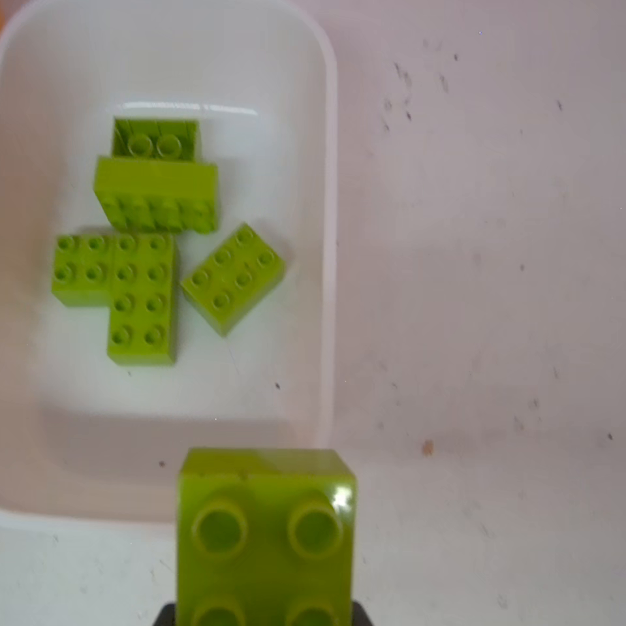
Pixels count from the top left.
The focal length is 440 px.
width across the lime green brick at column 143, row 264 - 3.3 centimeters
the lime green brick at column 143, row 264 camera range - 23.1 centimeters
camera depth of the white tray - 23.1 centimeters
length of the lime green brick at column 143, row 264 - 6.5 centimeters
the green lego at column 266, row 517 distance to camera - 7.5 centimeters
